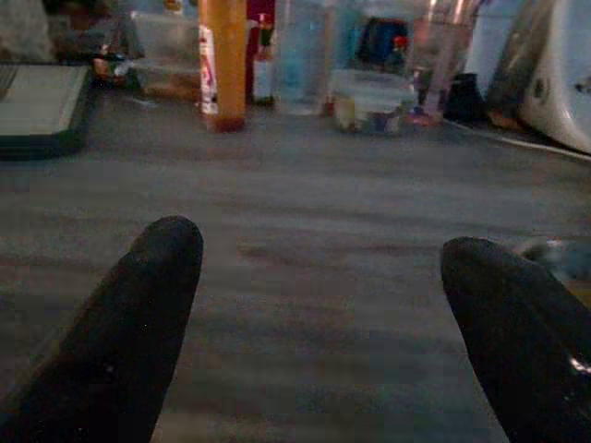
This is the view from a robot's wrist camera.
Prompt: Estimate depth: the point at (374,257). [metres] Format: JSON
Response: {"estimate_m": 0.246}

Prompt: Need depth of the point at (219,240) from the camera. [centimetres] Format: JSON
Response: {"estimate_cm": 24.8}

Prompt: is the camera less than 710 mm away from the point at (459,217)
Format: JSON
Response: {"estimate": true}

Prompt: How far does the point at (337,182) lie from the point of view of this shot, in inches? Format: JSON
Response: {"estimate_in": 13.7}

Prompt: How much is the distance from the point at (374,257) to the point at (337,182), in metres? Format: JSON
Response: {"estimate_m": 0.118}

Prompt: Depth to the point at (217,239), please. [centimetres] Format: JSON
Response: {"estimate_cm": 24.9}

